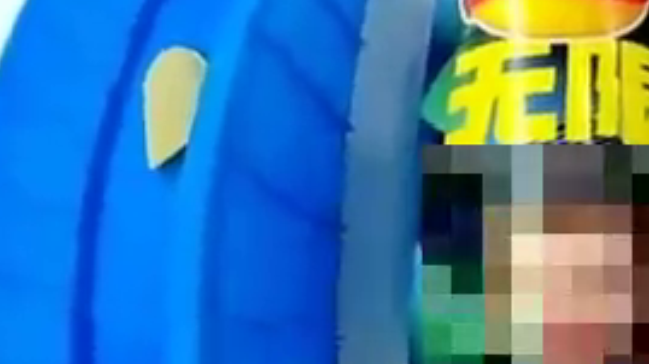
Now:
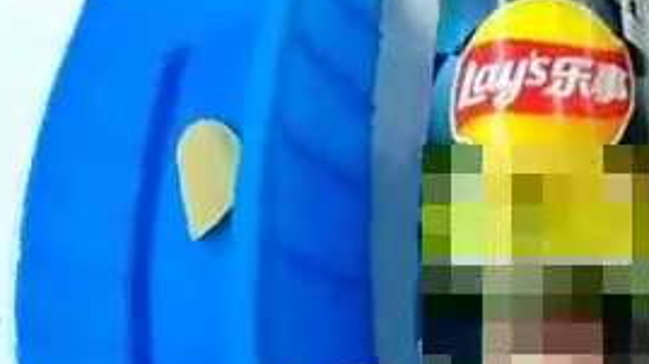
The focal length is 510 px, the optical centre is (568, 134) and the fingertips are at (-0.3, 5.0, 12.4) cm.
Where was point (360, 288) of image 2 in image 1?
[333, 234]
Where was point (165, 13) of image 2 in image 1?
out of view
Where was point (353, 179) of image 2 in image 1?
[336, 113]
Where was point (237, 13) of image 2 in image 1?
out of view
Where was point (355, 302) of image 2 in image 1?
[328, 249]
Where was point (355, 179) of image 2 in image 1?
[338, 114]
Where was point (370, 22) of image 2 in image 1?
out of view
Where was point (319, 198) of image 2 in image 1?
[298, 123]
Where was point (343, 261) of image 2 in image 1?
[316, 198]
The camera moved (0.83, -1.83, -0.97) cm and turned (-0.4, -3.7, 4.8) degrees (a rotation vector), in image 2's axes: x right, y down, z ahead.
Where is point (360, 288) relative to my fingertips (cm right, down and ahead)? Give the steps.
Match in image 1: (333, 234)
Lens distortion: too large to triangulate
Depth by eye ≈ 15.7 cm
Right of the camera ≈ -7.1 cm
Down from the camera ≈ 5.2 cm
From the fingertips = (right, down, depth) - fingertips = (-7.1, 5.2, 15.7) - (-0.3, 5.0, 12.4) = (-6.8, 0.2, 3.3) cm
Between the fingers? no
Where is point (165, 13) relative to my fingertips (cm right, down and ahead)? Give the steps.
Match in image 1: out of view, so can't triangulate
Depth by eye ≈ 20.2 cm
Right of the camera ≈ -21.5 cm
Down from the camera ≈ -6.4 cm
From the fingertips = (right, down, depth) - fingertips = (-21.5, -6.4, 20.2) - (-0.3, 5.0, 12.4) = (-21.2, -11.4, 7.8) cm
Between the fingers? no
